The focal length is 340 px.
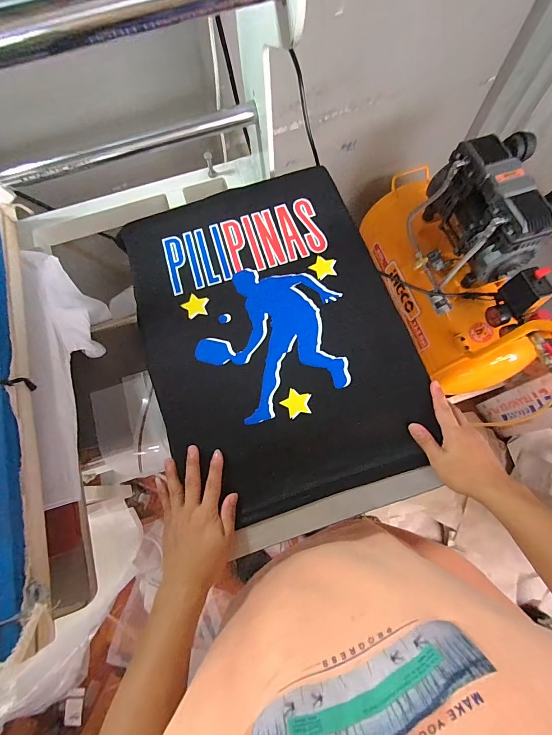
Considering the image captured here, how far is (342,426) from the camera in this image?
1.637 feet

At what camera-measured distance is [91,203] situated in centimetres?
79.7

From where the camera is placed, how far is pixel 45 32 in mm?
535

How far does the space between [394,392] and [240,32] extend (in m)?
0.674

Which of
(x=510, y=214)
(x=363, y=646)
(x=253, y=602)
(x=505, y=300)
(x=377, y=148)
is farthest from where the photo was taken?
(x=377, y=148)

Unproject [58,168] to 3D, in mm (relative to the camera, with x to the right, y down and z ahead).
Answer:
(-393, -360, 616)

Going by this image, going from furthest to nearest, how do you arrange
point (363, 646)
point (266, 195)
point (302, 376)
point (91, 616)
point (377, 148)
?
1. point (377, 148)
2. point (91, 616)
3. point (266, 195)
4. point (302, 376)
5. point (363, 646)

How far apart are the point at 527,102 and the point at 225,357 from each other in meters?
1.143

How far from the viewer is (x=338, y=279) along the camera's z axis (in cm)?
56.7

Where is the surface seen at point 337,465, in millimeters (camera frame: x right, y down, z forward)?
(87, 139, 486)

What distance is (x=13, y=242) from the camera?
507 mm

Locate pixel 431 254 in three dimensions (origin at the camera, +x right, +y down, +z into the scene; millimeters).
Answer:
(435, -317, 953)

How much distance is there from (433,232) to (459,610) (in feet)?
3.119

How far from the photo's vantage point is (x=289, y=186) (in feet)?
2.086

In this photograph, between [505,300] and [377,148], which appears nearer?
[505,300]

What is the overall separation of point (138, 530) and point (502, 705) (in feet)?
3.402

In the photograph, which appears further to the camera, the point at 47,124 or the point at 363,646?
the point at 47,124

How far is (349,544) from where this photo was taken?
0.438 m

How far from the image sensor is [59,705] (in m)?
1.179

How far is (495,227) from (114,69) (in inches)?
34.23

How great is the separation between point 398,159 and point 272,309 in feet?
3.434

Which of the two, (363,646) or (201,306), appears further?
(201,306)

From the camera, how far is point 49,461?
1.615ft
